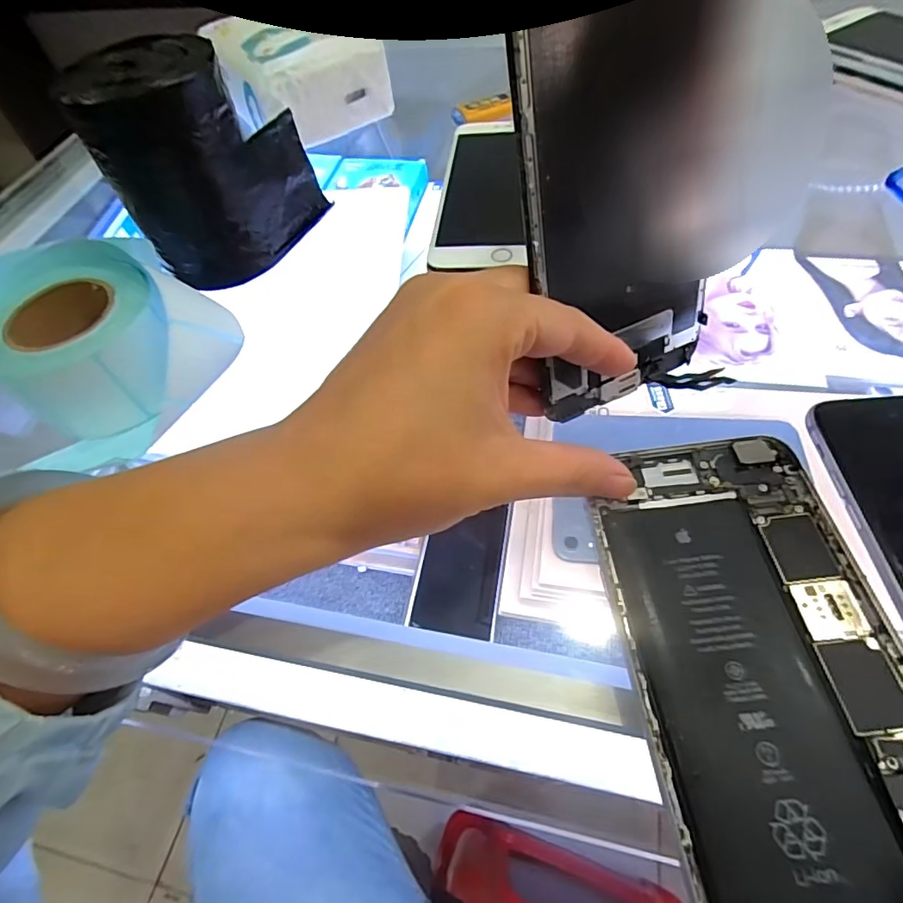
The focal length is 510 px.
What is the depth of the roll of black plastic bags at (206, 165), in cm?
25.3
